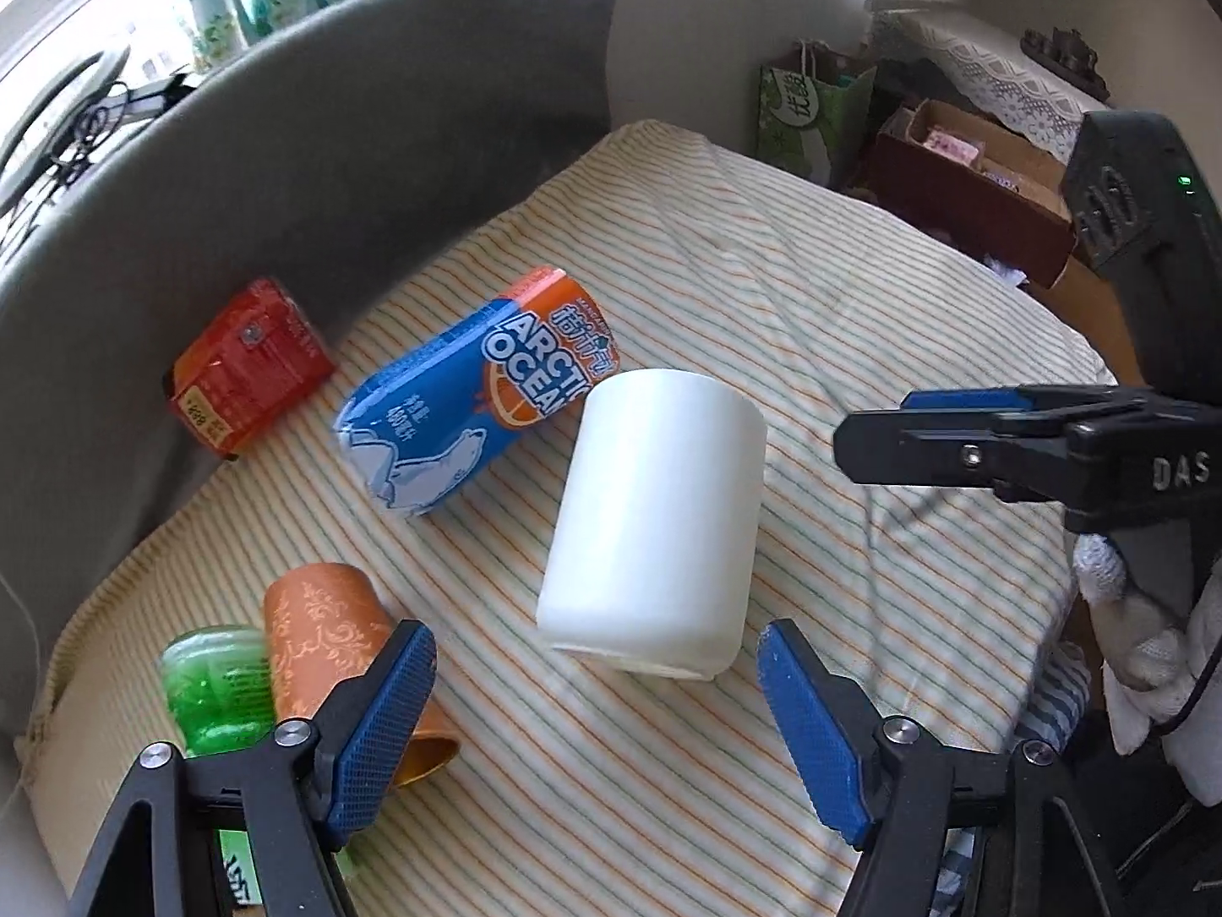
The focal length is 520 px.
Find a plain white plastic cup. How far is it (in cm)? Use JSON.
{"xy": [657, 519], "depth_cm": 15.4}
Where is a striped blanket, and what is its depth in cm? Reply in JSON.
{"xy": [819, 308], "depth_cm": 26.9}
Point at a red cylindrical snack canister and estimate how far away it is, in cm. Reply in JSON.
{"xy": [247, 372], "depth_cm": 24.0}
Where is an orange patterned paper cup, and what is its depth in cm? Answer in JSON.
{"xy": [327, 629], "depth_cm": 16.7}
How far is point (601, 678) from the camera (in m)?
0.201
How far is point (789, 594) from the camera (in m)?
0.205
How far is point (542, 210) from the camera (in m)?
0.319
